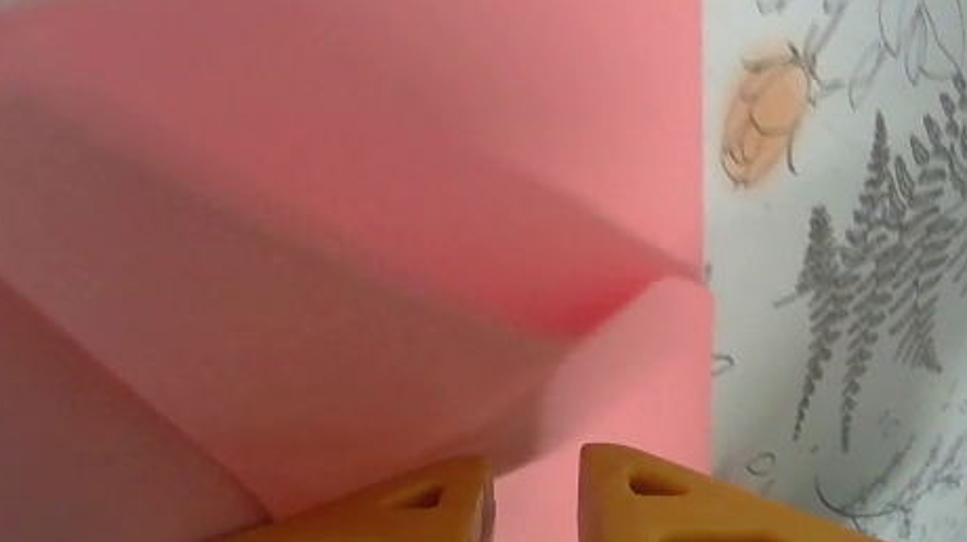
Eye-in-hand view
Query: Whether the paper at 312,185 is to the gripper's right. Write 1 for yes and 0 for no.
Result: 0
